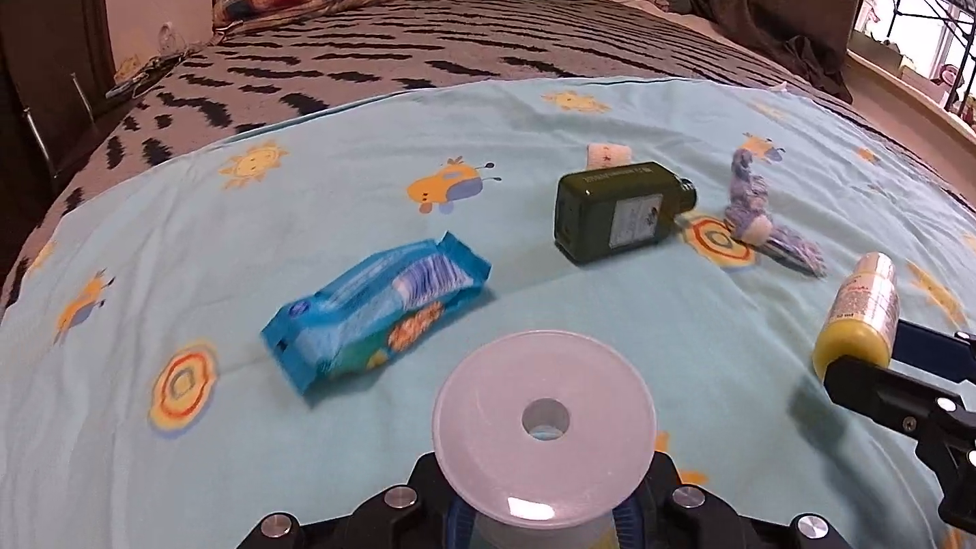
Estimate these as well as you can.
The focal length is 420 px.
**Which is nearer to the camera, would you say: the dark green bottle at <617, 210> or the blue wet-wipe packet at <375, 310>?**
blue wet-wipe packet

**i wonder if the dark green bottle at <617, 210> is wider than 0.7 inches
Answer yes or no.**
Yes

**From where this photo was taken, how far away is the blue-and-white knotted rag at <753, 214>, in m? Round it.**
0.22

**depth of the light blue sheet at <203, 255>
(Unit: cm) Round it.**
19

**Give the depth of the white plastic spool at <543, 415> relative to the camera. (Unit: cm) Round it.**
9

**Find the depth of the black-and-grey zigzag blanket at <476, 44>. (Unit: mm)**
530

